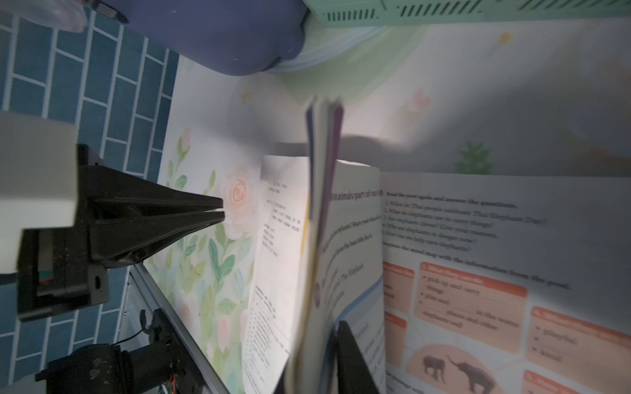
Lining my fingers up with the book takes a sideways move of 10.3 cm right.
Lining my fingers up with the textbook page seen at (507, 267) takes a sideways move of 11.9 cm right.
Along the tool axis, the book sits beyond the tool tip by 5.0 cm.
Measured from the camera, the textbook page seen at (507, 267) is 13.8 cm away.
